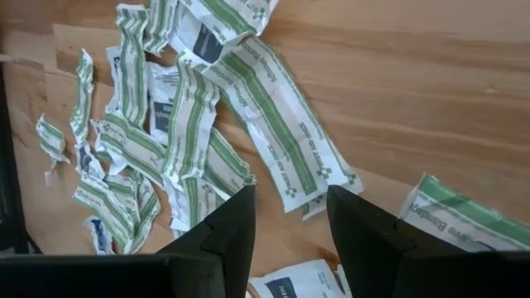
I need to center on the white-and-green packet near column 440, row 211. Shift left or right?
The answer is right.
